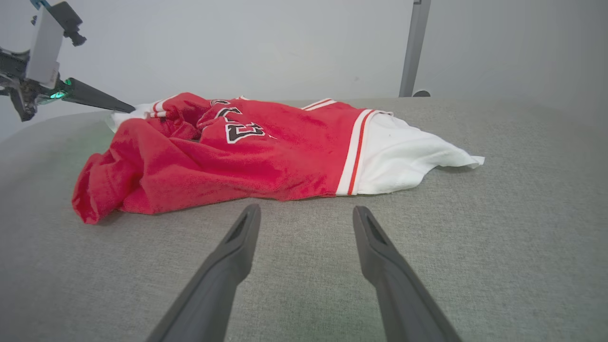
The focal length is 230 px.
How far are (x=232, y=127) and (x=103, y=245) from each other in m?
0.163

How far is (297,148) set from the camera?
24.3 centimetres

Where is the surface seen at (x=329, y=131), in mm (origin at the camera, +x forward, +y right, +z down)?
(259, 30, -42)

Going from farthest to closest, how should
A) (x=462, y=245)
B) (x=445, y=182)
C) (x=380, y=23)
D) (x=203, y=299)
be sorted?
(x=380, y=23) > (x=445, y=182) > (x=462, y=245) > (x=203, y=299)

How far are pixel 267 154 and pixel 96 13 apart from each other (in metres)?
0.613

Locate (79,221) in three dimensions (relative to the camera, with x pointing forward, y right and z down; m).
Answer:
(0.238, -0.233, 0.054)

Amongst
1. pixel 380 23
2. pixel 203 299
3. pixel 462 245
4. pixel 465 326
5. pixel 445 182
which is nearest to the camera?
pixel 203 299

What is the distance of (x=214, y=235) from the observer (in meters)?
0.205

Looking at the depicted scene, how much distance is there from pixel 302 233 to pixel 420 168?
129 mm

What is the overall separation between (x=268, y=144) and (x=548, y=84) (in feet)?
2.160

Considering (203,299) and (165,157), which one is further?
(165,157)

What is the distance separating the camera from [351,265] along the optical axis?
6.96 inches

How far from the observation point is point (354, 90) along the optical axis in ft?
1.836

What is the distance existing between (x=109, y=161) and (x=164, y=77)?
45.1cm

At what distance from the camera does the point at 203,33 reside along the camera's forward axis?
0.513 metres

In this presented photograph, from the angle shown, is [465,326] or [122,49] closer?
[465,326]

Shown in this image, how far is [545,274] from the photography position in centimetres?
15.8

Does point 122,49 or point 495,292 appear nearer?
point 495,292

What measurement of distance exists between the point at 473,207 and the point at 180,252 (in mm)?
256

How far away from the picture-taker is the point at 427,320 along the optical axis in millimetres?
58

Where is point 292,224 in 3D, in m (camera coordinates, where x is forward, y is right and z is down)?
(0.205, -0.008, 0.048)

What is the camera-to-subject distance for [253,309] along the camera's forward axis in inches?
6.45

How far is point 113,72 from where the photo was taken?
0.602 metres
